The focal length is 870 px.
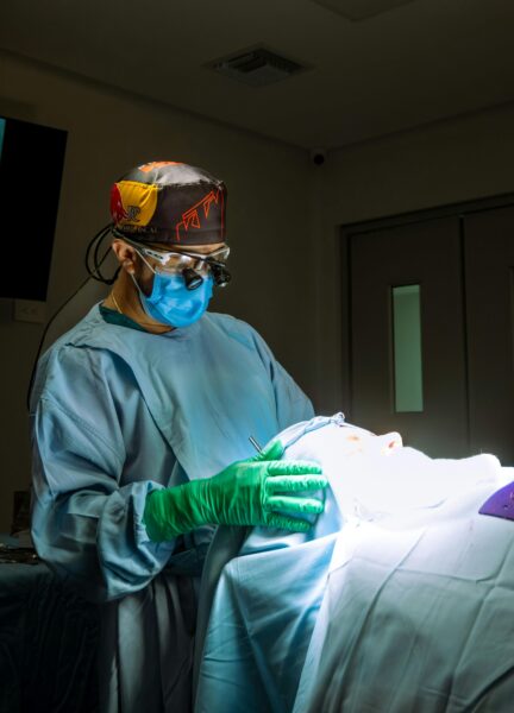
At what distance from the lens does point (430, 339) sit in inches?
153

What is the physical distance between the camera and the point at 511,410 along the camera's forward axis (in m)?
3.62

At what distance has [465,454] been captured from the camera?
3.71 m

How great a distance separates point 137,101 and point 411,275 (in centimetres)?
142

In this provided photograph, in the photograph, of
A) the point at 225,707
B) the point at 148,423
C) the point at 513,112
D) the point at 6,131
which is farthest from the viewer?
the point at 513,112

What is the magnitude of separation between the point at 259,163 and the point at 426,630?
330 centimetres

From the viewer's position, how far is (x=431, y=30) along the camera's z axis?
2.97 meters

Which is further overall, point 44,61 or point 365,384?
point 365,384

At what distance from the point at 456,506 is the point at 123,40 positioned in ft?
7.81

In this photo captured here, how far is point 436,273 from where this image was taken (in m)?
3.89

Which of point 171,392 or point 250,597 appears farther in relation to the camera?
point 171,392

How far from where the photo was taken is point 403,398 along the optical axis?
398cm

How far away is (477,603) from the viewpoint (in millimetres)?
1065

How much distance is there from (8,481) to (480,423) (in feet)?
6.32

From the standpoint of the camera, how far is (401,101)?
3635 mm

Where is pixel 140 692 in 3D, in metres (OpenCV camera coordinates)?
(-0.20, 0.59, 1.55)

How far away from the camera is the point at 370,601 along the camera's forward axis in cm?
116

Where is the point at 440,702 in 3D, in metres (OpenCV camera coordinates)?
(0.21, 0.40, 1.02)

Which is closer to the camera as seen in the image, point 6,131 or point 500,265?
point 6,131

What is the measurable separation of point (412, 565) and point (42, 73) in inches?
108

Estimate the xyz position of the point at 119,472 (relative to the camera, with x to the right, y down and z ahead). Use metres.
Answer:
(-0.26, 0.22, 1.62)

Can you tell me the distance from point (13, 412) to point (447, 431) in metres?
1.82

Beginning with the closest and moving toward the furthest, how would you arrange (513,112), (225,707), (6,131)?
(225,707)
(6,131)
(513,112)
